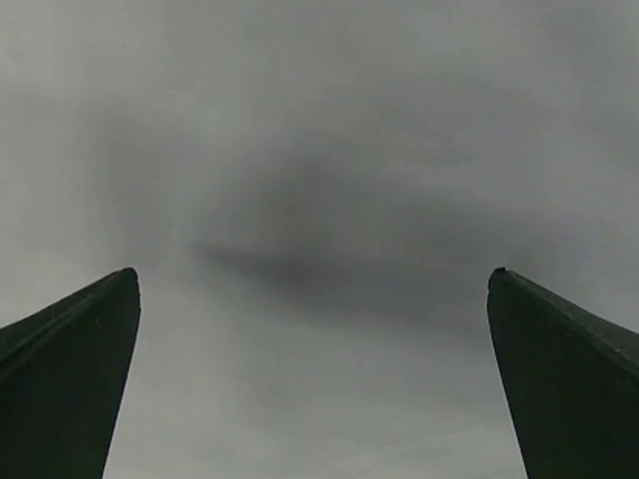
(1) Give me the depth of the surface at [572, 267]. In m, please. A rough figure will do. Just the number.
Solution: 0.16
(2) Give me the range from the camera to the surface at [254, 19]. In m, please. A rough figure will do. Just the number.
Solution: 0.14
(3) distance from camera to the surface at [40, 65], in m? A rough figure will do. Just the number.
Solution: 0.15
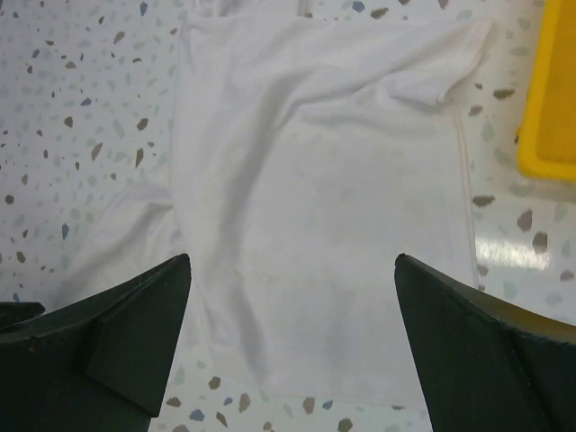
(4) Give me the depth of the surface at [548, 183]. In m, please. A rough figure will do. Just the number.
Solution: 0.32
(5) Give me the range from the camera to the surface at [49, 329]. In m, please. A rough figure will do. Just the number.
Solution: 0.07
(6) distance from camera to the surface at [94, 137], in m? A rough figure will do. Just the number.
Solution: 0.48
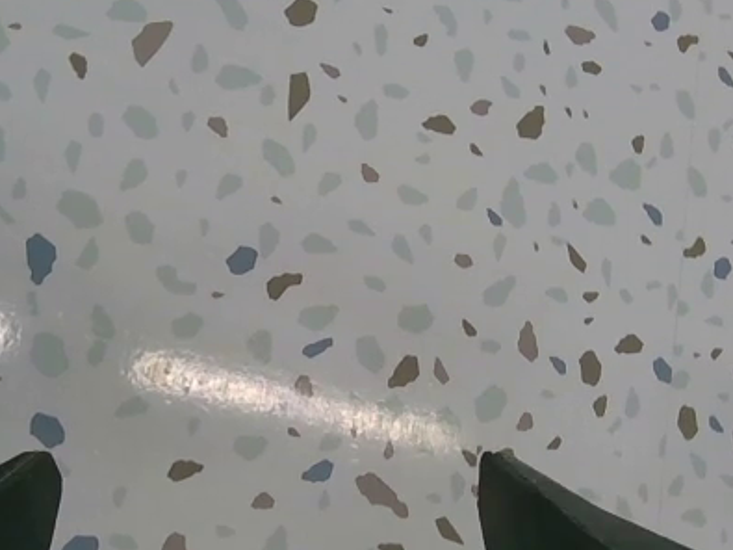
(7) Give me the depth of the surface at [327, 103]. In m, please. A rough figure will do. Just the number.
Solution: 0.37
(8) Give me the range from the camera to the surface at [698, 292]. In m, please. A rough figure will do. Just the number.
Solution: 0.44
(9) distance from camera to the surface at [225, 322], in m? A rough figure will do. Just the number.
Solution: 0.32
